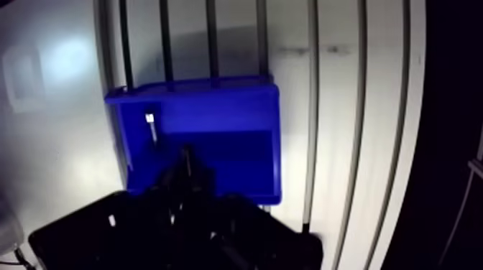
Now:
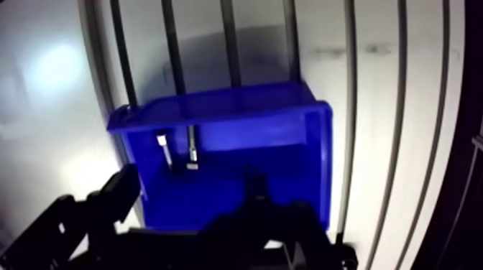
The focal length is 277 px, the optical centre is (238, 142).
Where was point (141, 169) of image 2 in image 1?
[129, 141]
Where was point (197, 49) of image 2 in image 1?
[184, 44]
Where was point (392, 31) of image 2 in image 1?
[353, 34]
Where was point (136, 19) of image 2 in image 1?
[138, 16]
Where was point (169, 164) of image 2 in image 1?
[155, 140]
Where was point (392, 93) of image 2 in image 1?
[352, 90]
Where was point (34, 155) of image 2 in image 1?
[40, 128]
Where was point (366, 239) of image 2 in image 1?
[333, 232]
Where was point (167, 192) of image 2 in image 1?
[150, 164]
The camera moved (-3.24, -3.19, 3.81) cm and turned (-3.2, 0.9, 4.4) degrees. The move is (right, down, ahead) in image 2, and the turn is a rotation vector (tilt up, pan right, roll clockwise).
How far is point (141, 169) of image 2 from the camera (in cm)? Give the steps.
In image 1: (129, 141)
Lens distortion: too large to triangulate
Depth by eye ≈ 23.7 cm
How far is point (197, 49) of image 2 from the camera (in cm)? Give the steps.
In image 1: (184, 44)
Lens distortion: too large to triangulate
Depth by eye ≈ 22.0 cm
